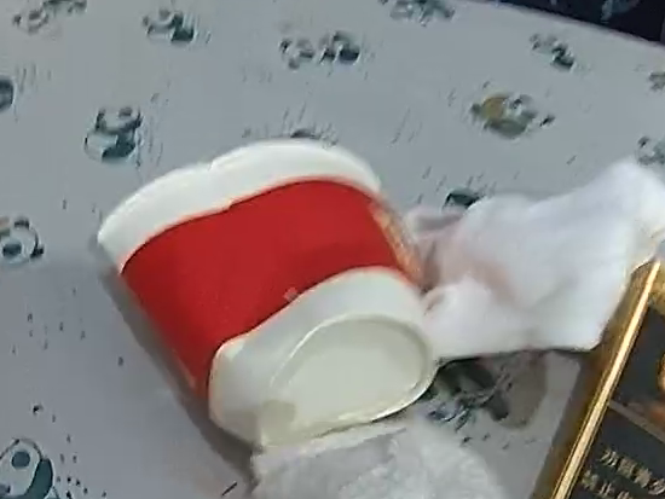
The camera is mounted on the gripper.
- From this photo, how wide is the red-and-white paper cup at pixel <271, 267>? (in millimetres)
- 70 millimeters
